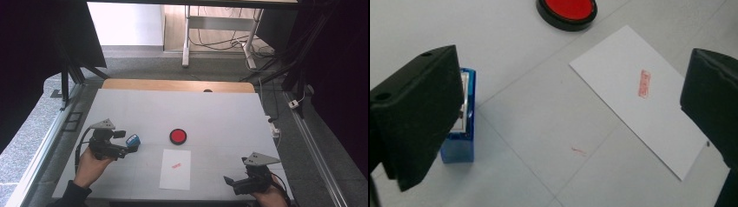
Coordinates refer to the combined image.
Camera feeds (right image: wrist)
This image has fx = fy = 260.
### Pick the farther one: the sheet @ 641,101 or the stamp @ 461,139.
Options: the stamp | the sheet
the sheet

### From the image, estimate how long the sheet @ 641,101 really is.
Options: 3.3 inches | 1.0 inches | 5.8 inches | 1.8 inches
5.8 inches

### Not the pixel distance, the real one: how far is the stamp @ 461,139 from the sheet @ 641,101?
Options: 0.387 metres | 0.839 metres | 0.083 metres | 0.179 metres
0.179 metres

